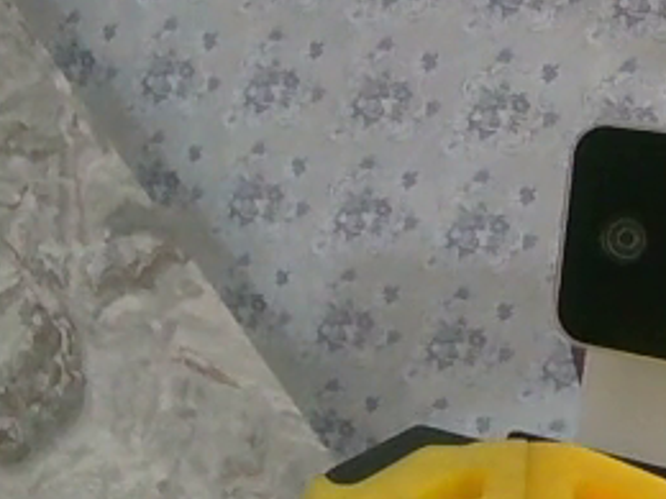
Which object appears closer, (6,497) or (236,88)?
(6,497)

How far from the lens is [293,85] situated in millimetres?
689

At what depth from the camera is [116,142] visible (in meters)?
0.751

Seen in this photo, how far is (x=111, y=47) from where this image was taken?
0.736 meters

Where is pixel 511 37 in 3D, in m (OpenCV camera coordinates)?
(0.113, -0.135, 0.626)

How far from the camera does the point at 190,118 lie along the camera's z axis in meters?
0.724

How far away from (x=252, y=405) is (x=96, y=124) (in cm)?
23.2

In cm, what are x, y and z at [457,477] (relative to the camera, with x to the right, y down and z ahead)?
(1.0, 1.9, 8.6)

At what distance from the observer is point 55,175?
688mm

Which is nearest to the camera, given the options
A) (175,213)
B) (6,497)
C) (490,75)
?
(6,497)

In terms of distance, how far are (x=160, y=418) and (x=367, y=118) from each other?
226 mm

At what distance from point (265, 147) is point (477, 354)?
0.203 meters

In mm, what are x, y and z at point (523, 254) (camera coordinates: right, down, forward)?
(125, 4, 656)

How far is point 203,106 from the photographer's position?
2.357 feet

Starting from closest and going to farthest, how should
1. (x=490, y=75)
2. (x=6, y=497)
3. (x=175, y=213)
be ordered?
1. (x=6, y=497)
2. (x=490, y=75)
3. (x=175, y=213)

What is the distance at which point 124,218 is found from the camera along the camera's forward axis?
28.20 inches

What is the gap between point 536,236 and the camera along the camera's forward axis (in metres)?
0.649

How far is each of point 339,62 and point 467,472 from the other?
0.603m

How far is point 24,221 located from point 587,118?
13.88 inches

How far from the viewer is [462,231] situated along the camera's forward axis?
66.8 centimetres

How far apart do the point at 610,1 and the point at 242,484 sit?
380mm
